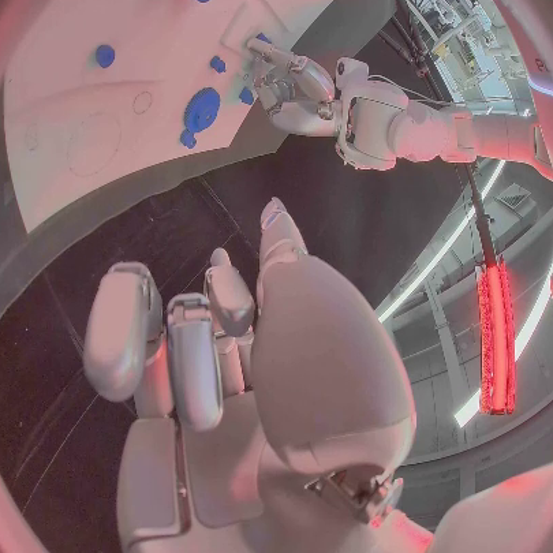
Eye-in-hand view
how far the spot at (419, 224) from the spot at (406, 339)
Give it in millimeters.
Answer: Estimated: 1897 millimeters.
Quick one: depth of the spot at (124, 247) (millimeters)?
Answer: Maybe 612 millimeters.
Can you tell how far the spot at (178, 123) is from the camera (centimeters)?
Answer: 20.3 centimeters from the camera.
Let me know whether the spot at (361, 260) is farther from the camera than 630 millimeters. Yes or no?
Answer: yes
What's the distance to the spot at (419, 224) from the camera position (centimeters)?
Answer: I'd say 98.7 centimeters.
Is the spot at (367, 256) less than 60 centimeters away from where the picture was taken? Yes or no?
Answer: no
